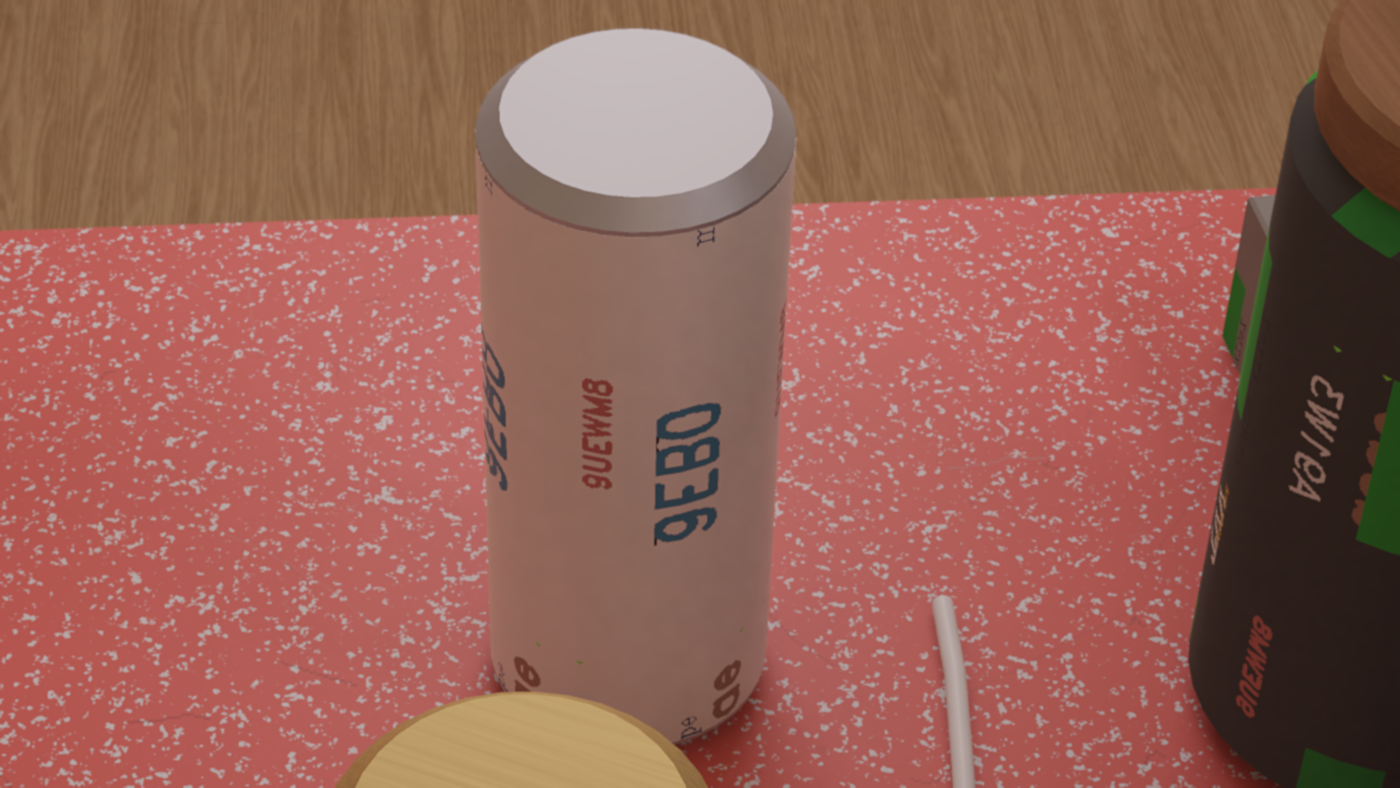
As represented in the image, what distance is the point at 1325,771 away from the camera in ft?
1.87

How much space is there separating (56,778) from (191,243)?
0.15m

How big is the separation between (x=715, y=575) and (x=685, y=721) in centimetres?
3.7

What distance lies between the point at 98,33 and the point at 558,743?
1.97 metres

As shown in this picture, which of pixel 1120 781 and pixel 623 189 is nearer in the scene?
pixel 623 189

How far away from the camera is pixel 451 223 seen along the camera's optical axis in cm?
70.0

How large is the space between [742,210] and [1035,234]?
0.21 metres

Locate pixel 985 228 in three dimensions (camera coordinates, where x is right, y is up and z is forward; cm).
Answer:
(6.4, 3.7, 70.3)

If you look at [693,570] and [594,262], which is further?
[693,570]

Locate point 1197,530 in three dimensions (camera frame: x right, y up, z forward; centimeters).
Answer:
(10.1, -2.8, 63.5)

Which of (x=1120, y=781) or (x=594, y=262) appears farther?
(x=1120, y=781)

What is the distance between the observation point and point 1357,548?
53.2 centimetres

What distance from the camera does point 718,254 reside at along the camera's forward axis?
505mm

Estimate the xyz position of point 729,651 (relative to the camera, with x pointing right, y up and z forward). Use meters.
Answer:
(0.005, -0.047, 0.576)

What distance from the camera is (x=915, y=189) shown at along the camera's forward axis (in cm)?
220.5

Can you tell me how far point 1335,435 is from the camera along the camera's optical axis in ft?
1.71

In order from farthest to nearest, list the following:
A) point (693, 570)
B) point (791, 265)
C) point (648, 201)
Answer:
point (791, 265) → point (693, 570) → point (648, 201)

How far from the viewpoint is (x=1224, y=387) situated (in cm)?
66.7

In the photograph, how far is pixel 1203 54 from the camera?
2.33 metres

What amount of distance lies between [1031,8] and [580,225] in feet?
6.26

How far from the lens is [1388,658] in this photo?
1.788 ft

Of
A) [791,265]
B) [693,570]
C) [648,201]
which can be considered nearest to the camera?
[648,201]

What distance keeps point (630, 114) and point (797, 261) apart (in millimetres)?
184
